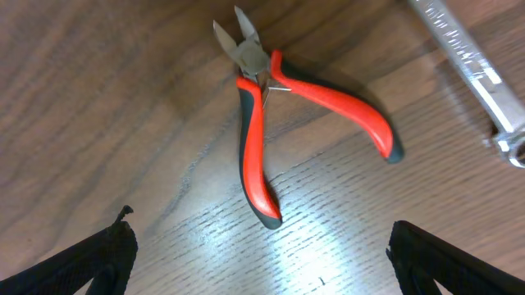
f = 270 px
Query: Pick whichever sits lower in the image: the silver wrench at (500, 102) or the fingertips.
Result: The fingertips.
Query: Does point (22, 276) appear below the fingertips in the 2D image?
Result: Yes.
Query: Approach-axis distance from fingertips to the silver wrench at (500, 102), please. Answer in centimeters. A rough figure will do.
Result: 5 cm.
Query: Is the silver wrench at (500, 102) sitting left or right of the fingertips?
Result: Right.
